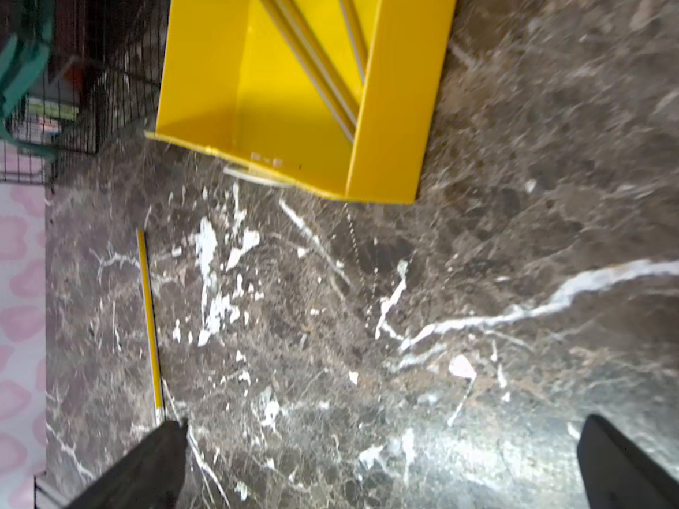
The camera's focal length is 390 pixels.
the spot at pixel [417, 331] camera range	212 mm
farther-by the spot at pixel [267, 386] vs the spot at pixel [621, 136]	154 mm
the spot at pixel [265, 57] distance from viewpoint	288 mm
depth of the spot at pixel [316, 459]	266 mm
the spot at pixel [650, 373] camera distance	143 mm
